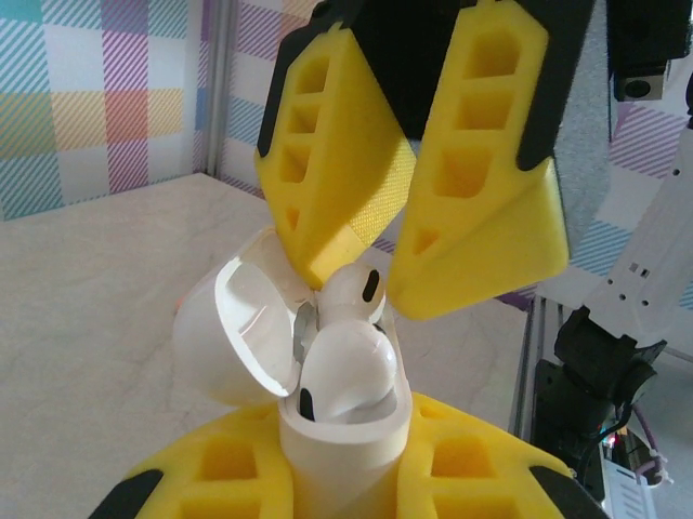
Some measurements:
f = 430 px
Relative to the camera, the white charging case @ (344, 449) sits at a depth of 5.6 cm.
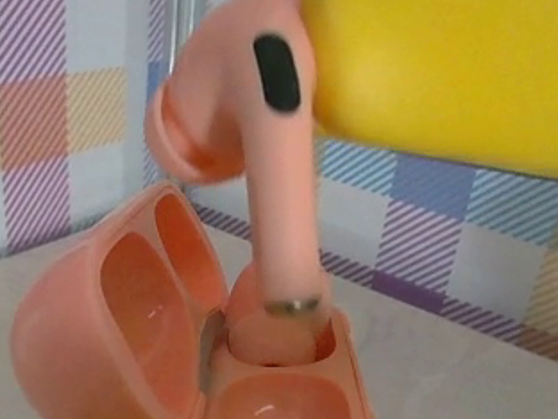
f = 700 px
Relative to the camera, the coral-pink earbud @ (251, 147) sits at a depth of 6.1 cm.
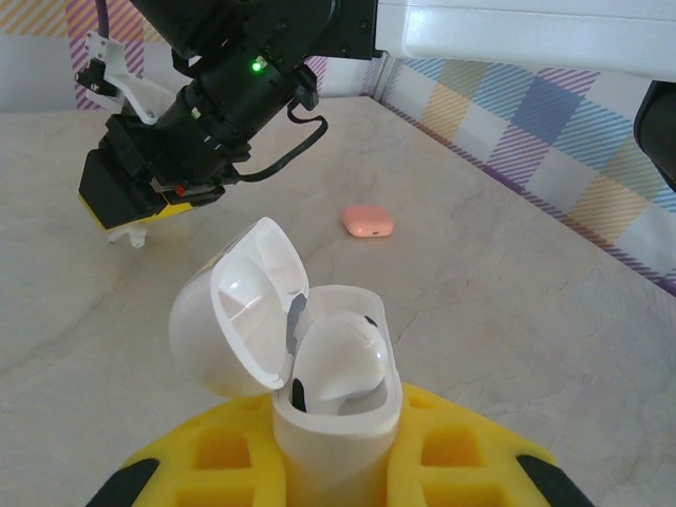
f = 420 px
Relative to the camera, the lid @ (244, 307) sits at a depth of 6.8 cm.
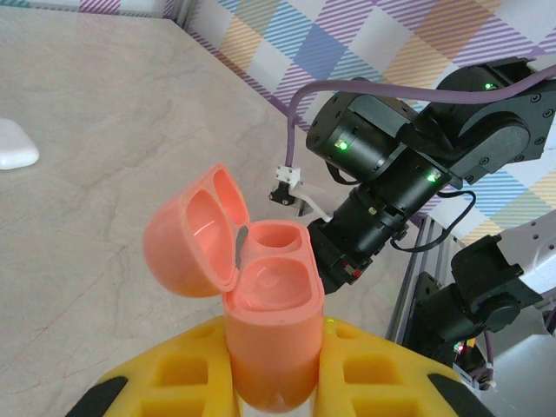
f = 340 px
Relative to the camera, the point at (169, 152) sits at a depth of 45.8 cm.
